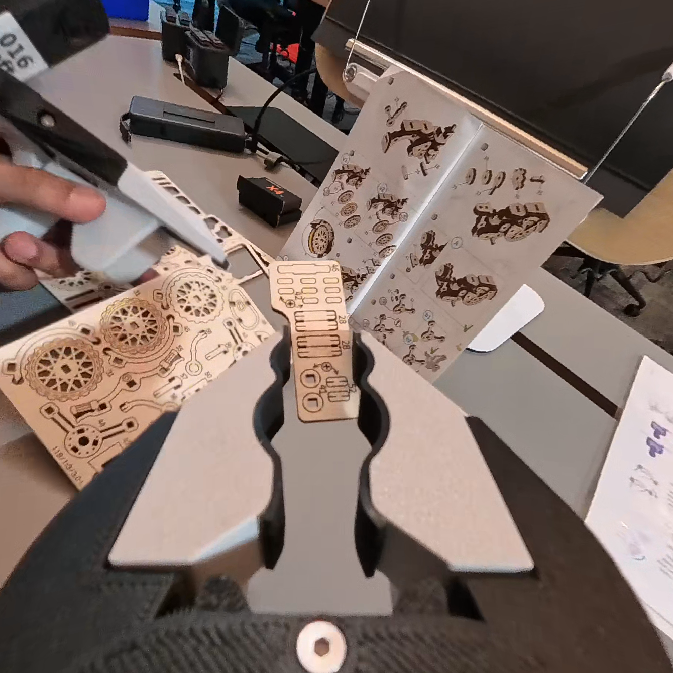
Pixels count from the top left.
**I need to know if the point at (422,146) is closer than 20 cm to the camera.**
No

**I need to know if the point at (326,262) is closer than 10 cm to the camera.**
No

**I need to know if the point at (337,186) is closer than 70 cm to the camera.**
Yes

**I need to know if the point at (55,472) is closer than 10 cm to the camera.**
No

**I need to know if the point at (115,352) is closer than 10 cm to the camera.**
No

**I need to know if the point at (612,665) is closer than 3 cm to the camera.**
No

